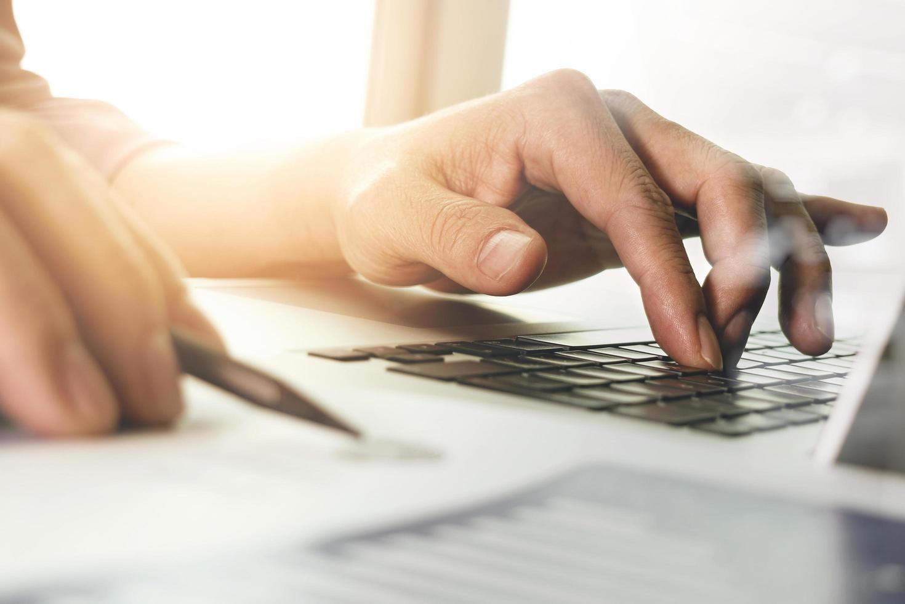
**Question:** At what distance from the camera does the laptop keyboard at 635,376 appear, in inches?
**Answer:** 18.8

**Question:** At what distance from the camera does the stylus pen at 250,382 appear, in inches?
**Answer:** 13.0

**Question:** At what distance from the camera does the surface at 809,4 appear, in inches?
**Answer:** 27.7

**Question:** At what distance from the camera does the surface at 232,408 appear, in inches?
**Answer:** 13.0

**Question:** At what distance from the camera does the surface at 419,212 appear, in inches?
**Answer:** 24.5

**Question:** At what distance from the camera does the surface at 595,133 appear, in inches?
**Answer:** 25.5

